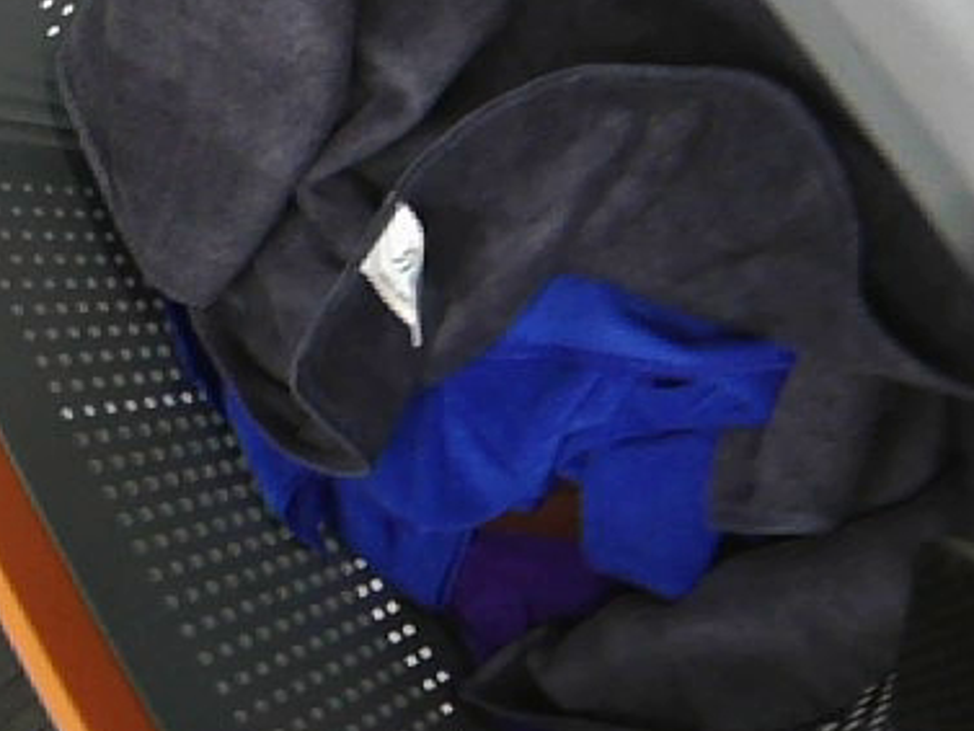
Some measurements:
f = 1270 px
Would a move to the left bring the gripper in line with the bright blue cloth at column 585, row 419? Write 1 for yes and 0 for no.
0

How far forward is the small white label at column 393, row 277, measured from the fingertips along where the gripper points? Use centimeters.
About 24.7 centimeters along the axis.

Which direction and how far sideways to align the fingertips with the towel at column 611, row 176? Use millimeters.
Roughly 70 millimeters to the right.

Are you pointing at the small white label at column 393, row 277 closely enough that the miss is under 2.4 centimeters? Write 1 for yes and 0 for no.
0

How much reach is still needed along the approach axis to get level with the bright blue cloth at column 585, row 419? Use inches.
10.2 inches.

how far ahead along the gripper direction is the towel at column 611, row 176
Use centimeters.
Looks like 28.0 centimeters.

